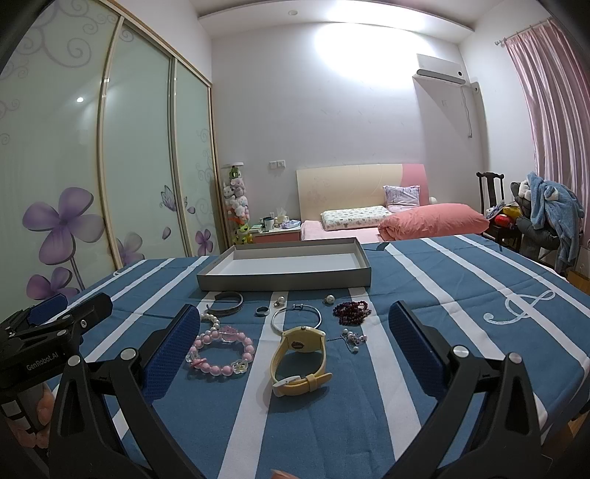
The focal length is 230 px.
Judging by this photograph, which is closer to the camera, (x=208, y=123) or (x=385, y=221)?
(x=385, y=221)

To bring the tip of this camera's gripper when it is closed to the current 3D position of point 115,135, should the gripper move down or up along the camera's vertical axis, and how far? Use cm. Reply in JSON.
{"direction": "up", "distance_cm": 62.5}

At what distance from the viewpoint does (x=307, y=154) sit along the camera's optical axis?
2.341 metres

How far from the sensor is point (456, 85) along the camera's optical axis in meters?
1.949

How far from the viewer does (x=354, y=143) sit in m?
2.281

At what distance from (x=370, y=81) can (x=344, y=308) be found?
2740mm

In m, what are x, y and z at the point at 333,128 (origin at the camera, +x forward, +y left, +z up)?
(2.256, -0.423, 1.207)

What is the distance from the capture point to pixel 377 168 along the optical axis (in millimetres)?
2270

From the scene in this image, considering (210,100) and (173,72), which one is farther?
(210,100)

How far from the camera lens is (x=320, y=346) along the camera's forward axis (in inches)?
8.97

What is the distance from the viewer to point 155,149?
1318 mm

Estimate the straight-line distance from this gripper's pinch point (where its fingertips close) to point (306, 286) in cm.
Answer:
26.2

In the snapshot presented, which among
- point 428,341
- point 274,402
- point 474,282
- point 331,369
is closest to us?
point 428,341

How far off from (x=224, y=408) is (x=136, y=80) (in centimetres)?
175.4

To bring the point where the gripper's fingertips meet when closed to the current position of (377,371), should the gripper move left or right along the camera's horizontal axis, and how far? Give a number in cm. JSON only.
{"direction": "right", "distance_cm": 8.3}

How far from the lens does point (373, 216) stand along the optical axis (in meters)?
1.995

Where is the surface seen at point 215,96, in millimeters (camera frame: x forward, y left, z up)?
(2211, 949, 1703)

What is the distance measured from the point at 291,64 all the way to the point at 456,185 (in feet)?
8.148

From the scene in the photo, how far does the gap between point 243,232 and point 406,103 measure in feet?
7.944

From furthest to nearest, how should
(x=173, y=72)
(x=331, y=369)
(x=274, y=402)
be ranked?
(x=173, y=72), (x=331, y=369), (x=274, y=402)

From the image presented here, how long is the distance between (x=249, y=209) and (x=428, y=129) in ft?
7.758

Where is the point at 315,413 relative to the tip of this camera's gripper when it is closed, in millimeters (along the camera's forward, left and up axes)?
(26, -17, -116)

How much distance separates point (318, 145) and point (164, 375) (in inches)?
98.62

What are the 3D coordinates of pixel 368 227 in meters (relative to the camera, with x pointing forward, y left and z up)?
(1.955, -0.653, 0.105)

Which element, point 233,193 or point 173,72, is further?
point 233,193

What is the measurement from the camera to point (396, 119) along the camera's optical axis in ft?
7.125

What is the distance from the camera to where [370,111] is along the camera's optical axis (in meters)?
2.175
